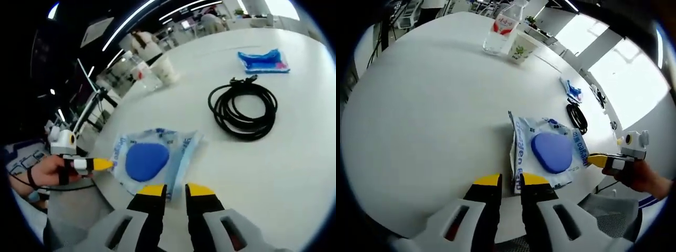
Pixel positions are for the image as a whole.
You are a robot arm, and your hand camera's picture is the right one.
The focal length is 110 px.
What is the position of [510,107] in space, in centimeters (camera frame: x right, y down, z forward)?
(-0.2, -3.1, 18.9)

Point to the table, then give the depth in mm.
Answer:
(424,115), 108 mm

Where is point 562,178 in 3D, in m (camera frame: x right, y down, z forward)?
(0.089, 0.093, 0.164)

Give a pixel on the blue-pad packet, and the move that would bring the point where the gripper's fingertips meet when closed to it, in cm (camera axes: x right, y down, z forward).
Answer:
(548, 151), offset (6.2, -0.8, 4.3)

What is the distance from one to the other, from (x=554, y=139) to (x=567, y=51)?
5.904ft

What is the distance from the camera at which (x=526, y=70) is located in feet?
0.955

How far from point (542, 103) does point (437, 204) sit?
0.267 m

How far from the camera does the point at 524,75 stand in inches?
10.59

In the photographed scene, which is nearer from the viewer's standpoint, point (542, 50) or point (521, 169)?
point (521, 169)

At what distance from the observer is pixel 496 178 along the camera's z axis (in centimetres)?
9.7

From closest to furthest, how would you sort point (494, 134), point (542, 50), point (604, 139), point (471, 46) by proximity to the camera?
point (494, 134)
point (471, 46)
point (604, 139)
point (542, 50)

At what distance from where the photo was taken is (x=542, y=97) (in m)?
0.262

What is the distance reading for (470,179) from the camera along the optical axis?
0.108m

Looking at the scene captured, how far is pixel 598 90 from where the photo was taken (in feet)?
4.402

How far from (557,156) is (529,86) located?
0.172 metres

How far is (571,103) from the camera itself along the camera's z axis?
327 mm

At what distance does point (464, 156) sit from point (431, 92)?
104mm

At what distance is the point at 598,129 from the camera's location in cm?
46.4

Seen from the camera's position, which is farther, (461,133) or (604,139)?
(604,139)
